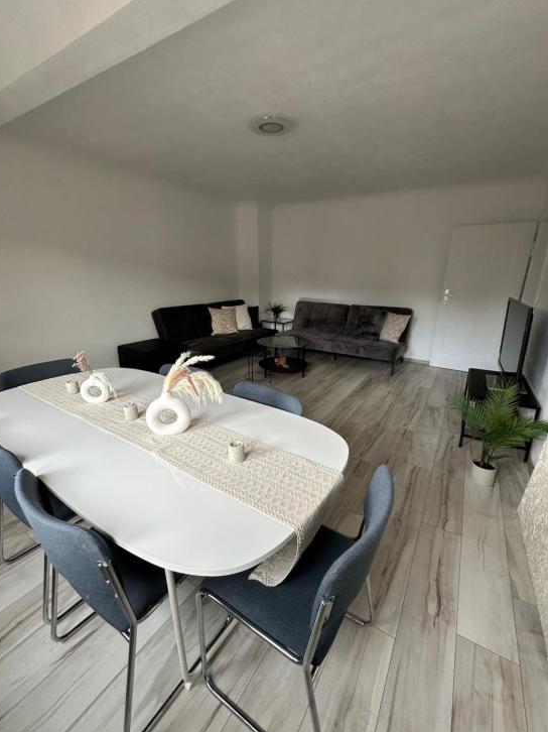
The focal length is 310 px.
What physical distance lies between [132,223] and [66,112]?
4.88 ft

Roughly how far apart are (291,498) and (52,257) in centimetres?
345

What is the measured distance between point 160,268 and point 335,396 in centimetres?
286

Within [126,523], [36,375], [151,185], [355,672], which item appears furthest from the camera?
[151,185]

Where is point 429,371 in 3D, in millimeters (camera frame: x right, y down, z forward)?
(2241, 82, 4492)

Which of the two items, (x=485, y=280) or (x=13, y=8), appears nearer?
(x=13, y=8)

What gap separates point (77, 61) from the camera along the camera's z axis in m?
1.38

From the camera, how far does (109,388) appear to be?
5.53ft

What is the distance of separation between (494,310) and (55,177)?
209 inches

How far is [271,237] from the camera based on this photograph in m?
5.74

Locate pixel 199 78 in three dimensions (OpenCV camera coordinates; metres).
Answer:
(-0.44, -1.72, 1.90)

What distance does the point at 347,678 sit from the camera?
111 cm

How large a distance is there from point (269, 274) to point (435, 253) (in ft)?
9.11

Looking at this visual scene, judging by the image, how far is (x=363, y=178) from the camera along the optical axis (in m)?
3.87

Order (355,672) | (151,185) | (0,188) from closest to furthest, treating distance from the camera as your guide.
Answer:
1. (355,672)
2. (0,188)
3. (151,185)

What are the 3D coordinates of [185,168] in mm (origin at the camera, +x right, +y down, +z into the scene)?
(-999, -2232, 3581)

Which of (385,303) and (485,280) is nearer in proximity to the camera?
(485,280)

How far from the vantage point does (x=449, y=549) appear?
1629mm

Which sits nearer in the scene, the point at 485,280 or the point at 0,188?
the point at 0,188

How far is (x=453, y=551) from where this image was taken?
1.62 m

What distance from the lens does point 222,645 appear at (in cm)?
121

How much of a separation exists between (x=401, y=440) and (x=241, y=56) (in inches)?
110

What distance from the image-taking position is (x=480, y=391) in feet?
8.78
